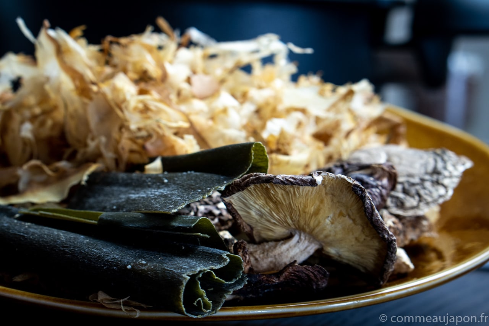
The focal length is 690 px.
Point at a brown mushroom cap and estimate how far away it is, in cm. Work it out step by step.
Position in the image: (314, 216)
Opposite edges: (228, 186), (395, 245)
Apparent size = √((395 − 228)² + (245 − 186)²) = 177 px
Actual size ≈ 4.7 cm
Distance from the camera = focal length × actual size / apparent size = 690 × 4.7 / 177 = 18.3 cm
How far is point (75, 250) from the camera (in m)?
0.18
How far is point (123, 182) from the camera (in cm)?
21.0
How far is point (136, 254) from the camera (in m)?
0.18
